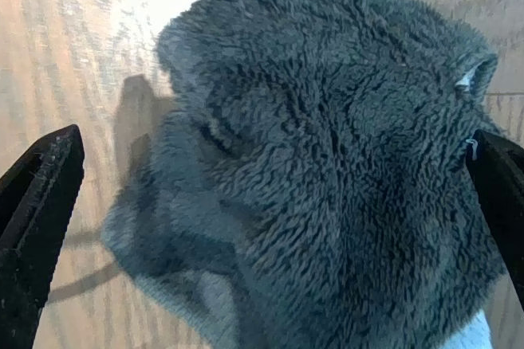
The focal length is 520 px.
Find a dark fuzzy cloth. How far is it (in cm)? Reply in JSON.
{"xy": [298, 231], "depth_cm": 14.4}
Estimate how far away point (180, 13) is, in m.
0.161
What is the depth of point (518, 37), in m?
0.155
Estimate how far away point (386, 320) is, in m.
0.148
